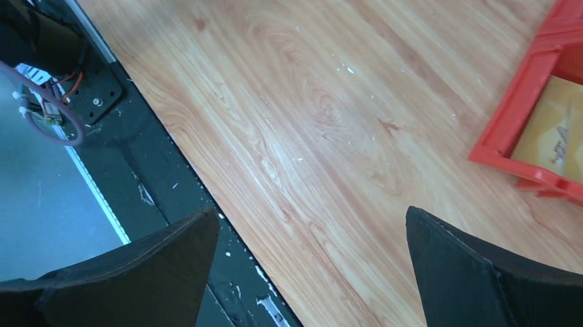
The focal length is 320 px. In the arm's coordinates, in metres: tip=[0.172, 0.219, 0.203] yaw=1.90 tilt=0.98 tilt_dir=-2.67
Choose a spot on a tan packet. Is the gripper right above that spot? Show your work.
Tan packet: pixel (572, 142)
Where the gripper would land: (347, 208)
Offset right in the picture ≈ 0.201 m
Offset up in the picture ≈ 0.057 m
Picture right, in the arm's axes = (cos(yaw), sin(yaw)) = (cos(1.90), sin(1.90)) = (-0.323, 0.946)
Picture up, in the arm's axes = (-sin(yaw), cos(yaw)) = (-0.946, -0.323)
Move = offset right × picture right + offset up × picture up = 0.201 × (-0.323, 0.946) + 0.057 × (-0.946, -0.323) = (-0.119, 0.172) m
Goal = tip + move = (0.172, 0.219) + (-0.119, 0.172) = (0.053, 0.391) m
Distance to move = √((-0.119)² + 0.172²) = 0.209 m
Lined up (within 0.02 m)? 0.209 ≥ 0.02, so no
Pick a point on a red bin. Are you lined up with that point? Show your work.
Red bin: pixel (516, 100)
Where the gripper would land: (347, 208)
Offset right in the picture ≈ 0.150 m
Offset up in the picture ≈ 0.092 m
Picture right, in the arm's axes = (cos(yaw), sin(yaw)) = (cos(1.90), sin(1.90)) = (-0.323, 0.946)
Picture up, in the arm's axes = (-sin(yaw), cos(yaw)) = (-0.946, -0.323)
Move = offset right × picture right + offset up × picture up = 0.150 × (-0.323, 0.946) + 0.092 × (-0.946, -0.323) = (-0.135, 0.112) m
Goal = tip + move = (0.172, 0.219) + (-0.135, 0.112) = (0.037, 0.331) m
Distance to move = √((-0.135)² + 0.112²) = 0.175 m
Lined up (within 0.02 m)? 0.175 ≥ 0.02, so no
